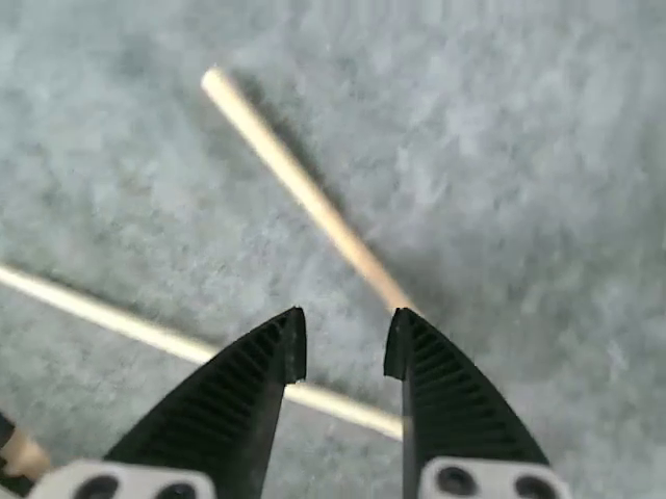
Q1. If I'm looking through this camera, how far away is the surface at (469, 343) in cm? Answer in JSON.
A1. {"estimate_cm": 15.9}

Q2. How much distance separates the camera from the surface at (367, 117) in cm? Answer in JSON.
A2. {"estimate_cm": 12.6}

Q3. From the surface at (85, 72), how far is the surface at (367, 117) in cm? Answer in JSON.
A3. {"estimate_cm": 7.5}

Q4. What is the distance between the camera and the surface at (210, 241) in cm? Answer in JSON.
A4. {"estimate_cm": 14.7}

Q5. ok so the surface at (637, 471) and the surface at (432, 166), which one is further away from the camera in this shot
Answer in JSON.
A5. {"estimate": "surface at (637, 471)"}

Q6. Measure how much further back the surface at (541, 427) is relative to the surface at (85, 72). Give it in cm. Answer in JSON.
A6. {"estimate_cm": 5.1}

